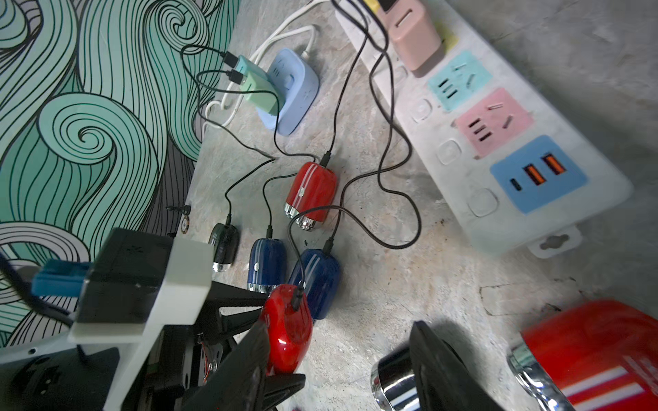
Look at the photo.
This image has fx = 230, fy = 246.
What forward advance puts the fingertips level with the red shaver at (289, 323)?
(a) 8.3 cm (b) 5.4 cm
(b)
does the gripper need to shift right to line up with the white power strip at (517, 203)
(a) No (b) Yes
(b)
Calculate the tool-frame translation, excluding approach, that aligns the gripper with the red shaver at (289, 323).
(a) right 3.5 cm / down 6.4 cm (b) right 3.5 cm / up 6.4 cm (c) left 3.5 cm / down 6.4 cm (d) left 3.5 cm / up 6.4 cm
(c)
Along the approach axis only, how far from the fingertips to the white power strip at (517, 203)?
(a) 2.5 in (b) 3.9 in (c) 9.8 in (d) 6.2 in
(a)
